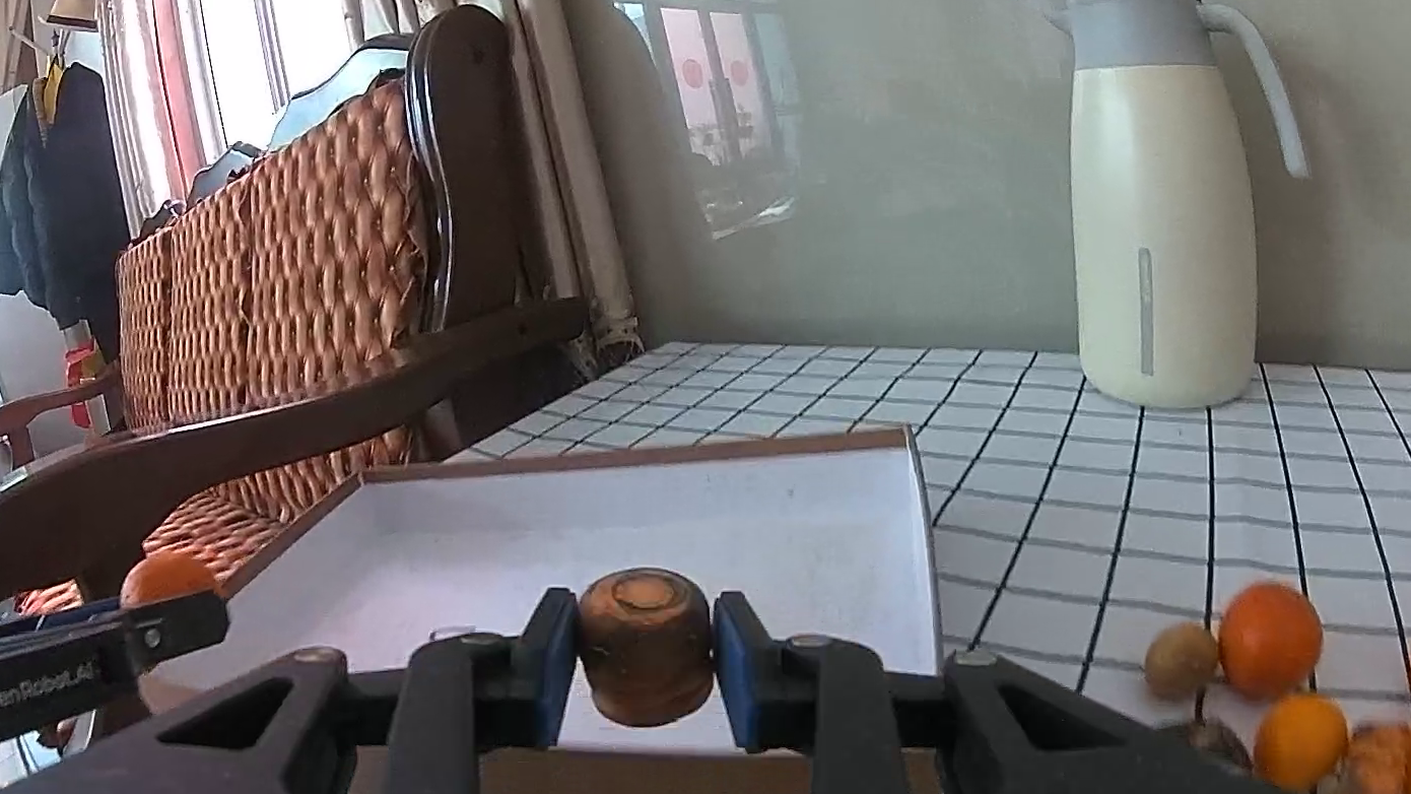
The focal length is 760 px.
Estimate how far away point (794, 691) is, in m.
0.095
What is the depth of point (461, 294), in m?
0.731
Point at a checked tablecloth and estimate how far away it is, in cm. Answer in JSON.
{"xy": [1171, 471], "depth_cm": 34.2}
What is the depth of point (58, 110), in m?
1.680
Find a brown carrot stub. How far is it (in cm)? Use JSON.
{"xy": [647, 645], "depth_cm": 12.3}
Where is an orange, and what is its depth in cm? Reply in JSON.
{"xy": [165, 576], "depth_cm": 21.6}
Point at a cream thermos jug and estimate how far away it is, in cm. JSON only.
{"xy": [1161, 196], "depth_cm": 36.1}
